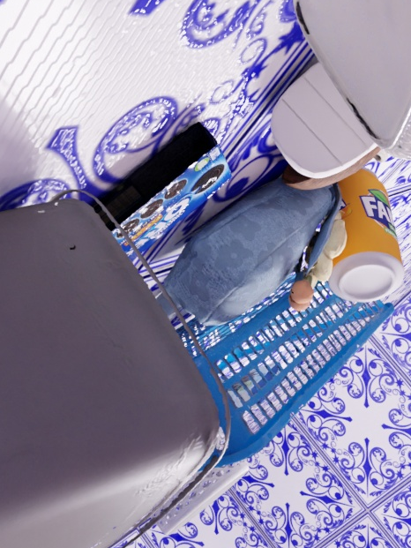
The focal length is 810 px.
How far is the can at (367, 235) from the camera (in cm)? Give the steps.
Edges: (367, 169), (354, 302)
Real size ≈ 14.3 cm
Size in the image = √((367 − 354)² + (302 − 169)²) = 134 px
Distance from the camera = focal length × real size ÷ size in the image = 810 × 14.3 ÷ 134 = 86.4 cm
